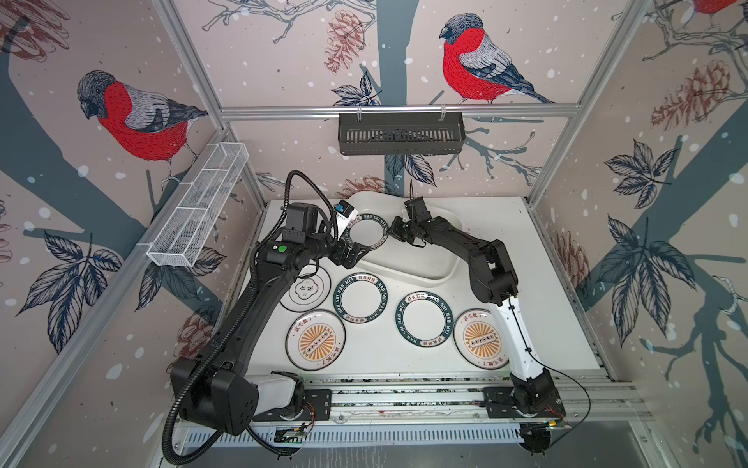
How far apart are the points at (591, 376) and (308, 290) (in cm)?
89.3
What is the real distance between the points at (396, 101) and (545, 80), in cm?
47.4
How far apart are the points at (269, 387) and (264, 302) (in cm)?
20.2
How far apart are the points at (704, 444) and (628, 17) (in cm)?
102.1
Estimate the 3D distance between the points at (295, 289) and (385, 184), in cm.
56.4
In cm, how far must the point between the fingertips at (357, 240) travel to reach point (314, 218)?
18.9
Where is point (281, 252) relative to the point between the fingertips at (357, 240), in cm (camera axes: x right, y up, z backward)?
-12.3, -1.0, 23.5
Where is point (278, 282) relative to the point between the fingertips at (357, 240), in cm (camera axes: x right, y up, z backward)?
-11.4, -5.9, 27.3
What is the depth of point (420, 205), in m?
0.885
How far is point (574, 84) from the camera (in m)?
0.896
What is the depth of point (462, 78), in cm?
89.8
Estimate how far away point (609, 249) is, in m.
0.827
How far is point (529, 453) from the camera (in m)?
0.681
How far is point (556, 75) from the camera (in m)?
0.880
